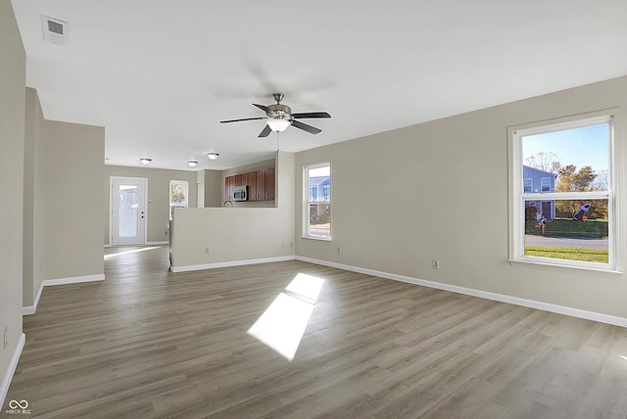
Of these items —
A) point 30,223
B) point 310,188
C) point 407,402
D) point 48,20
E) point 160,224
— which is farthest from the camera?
point 160,224

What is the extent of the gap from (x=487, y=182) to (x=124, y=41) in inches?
166

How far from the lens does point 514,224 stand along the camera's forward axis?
13.0 feet

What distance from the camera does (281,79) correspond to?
131 inches

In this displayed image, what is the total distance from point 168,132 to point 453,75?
4.58 meters

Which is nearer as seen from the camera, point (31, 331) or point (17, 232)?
point (17, 232)

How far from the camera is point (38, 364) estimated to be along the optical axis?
7.87 feet

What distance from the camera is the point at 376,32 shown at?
8.20 ft

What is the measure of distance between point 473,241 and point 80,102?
17.6 feet

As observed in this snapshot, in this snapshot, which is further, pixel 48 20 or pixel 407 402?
pixel 48 20

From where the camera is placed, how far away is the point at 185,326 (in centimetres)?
323

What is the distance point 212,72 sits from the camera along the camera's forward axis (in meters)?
3.18

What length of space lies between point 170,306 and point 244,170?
6320 millimetres

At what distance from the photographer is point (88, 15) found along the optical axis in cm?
226

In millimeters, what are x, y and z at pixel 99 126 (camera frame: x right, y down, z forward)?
(-3391, -1311, 5129)

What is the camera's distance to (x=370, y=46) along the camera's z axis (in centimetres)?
270

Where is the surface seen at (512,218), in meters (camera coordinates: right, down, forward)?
(2.44, 0.11, 3.97)

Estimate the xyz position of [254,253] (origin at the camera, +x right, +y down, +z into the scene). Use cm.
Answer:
(-129, 95, 703)

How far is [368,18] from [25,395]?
3.34m

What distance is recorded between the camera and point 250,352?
263cm

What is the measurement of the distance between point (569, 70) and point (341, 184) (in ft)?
12.8

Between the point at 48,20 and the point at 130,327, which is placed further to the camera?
the point at 130,327

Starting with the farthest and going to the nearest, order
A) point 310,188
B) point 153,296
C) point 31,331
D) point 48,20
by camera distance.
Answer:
point 310,188, point 153,296, point 31,331, point 48,20
